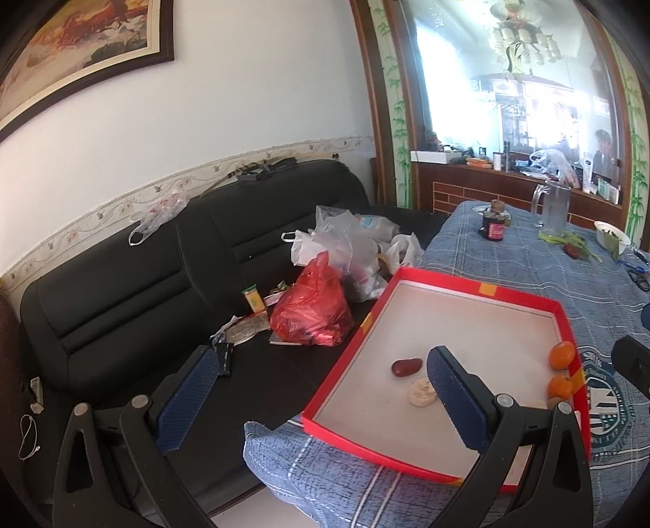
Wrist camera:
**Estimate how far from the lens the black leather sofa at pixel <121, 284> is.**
660 mm

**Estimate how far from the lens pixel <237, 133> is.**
1034 mm

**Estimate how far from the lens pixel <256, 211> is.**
983 mm

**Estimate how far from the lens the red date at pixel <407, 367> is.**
209 mm

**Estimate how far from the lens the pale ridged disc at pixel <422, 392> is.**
182 mm

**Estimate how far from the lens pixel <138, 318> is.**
696 mm

